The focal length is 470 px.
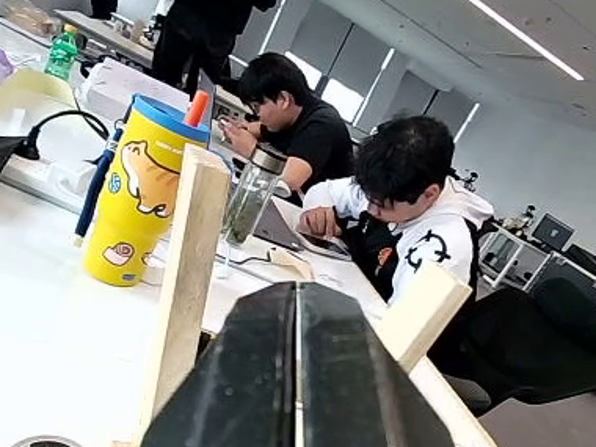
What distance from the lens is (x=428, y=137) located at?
0.98 m

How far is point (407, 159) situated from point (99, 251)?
64.1 cm

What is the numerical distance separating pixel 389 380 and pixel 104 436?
34.2 centimetres

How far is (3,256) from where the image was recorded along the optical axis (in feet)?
1.60

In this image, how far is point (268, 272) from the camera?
818 mm

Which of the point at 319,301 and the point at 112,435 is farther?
the point at 112,435

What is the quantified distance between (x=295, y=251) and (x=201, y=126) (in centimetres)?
51.2

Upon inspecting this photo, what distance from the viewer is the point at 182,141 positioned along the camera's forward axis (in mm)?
494

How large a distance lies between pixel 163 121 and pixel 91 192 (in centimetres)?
13.4

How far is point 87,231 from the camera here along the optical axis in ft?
1.97

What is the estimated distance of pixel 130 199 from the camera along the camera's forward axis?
0.51 metres

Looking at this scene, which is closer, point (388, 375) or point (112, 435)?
point (388, 375)

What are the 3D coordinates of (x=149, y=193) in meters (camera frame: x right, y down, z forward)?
(-0.157, -0.031, 0.505)

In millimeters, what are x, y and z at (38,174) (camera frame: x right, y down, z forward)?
(-356, -65, 657)

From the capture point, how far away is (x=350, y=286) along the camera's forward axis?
96.7 centimetres

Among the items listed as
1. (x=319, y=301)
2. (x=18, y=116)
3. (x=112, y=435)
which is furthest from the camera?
(x=18, y=116)

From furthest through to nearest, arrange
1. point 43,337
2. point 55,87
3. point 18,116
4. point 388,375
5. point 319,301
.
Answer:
point 55,87
point 18,116
point 43,337
point 319,301
point 388,375

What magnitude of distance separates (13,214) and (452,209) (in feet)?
2.80

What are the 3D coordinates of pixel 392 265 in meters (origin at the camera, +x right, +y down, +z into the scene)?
(0.219, 0.100, 1.093)

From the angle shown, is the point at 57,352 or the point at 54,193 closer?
the point at 57,352

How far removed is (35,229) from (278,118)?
1.20 meters

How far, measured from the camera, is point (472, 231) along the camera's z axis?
42.41 inches

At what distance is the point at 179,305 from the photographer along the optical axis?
217 millimetres
